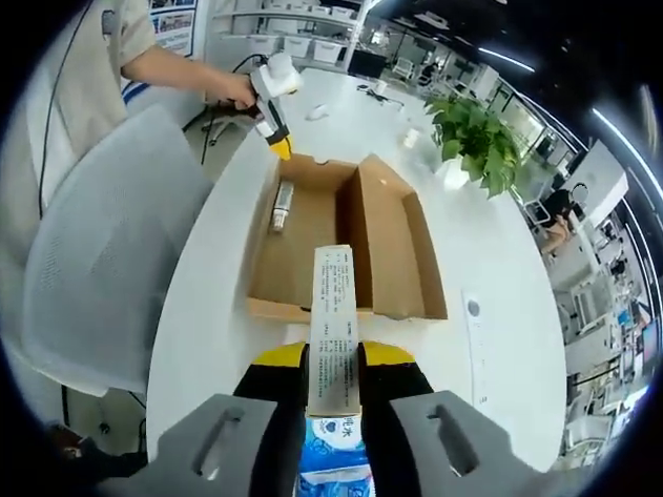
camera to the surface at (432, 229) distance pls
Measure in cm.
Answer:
50.9 cm.
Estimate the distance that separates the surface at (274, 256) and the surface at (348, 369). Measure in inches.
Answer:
11.3 in.
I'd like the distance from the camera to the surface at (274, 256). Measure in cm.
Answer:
36.7 cm.
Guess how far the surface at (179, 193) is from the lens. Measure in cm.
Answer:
33.6 cm.
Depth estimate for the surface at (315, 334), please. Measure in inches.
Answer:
4.8 in.
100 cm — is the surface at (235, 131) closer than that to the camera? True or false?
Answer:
False.
